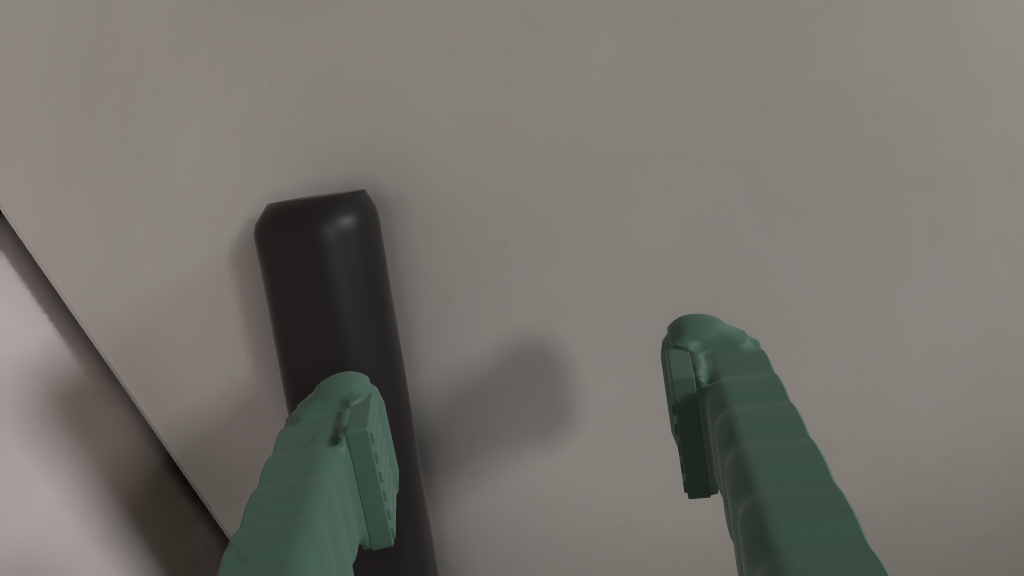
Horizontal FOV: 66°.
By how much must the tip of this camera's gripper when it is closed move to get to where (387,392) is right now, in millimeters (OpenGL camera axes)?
(-50, -1, -61)

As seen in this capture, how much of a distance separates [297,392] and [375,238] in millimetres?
62

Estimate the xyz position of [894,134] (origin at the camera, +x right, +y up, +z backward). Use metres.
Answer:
(0.134, 0.054, -0.278)

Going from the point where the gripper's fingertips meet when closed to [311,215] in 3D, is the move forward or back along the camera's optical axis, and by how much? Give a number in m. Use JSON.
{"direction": "forward", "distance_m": 0.044}

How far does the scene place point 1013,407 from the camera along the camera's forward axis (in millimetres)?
290

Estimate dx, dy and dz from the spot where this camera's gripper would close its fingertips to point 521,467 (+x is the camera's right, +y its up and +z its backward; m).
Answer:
(-0.001, -0.037, -0.095)

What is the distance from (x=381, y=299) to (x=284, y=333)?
0.119 ft

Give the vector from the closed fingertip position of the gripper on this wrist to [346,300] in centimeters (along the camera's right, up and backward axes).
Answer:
(-6.3, 3.2, -4.8)

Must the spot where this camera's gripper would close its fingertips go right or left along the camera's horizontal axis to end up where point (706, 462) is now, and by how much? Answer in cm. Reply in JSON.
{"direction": "right", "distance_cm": 4.3}

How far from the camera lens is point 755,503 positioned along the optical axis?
0.130m

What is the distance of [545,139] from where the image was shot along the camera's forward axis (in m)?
0.298

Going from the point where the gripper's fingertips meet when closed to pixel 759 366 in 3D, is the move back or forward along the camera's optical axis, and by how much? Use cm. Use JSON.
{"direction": "back", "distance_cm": 3.6}

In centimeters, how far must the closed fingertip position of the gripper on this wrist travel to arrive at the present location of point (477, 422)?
9.8

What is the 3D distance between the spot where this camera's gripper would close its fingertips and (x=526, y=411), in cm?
9.1

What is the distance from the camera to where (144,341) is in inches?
13.49

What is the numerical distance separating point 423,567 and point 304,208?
0.145 meters

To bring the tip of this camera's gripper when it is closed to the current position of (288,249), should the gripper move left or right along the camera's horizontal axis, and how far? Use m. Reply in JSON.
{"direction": "left", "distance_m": 0.082}

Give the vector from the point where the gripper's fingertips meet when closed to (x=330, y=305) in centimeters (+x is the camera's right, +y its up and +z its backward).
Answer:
(-6.8, 3.1, -4.7)

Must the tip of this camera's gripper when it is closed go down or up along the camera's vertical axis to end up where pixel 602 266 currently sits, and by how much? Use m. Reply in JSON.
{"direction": "up", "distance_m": 0.045}

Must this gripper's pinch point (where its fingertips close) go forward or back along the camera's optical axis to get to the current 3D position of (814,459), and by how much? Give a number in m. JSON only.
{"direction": "back", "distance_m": 0.090}
